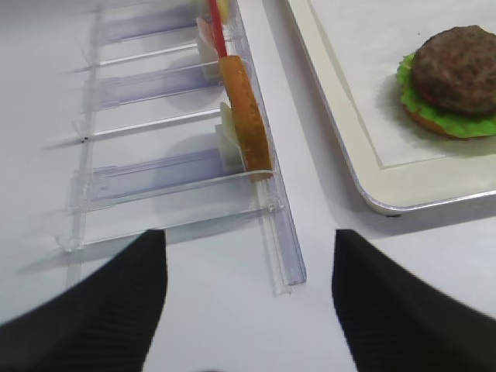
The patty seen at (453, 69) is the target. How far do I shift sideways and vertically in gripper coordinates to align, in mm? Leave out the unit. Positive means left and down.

[-170, -31]

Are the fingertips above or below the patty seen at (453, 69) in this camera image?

below

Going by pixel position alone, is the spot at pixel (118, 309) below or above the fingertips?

below

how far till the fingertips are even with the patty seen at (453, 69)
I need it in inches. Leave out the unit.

8.6

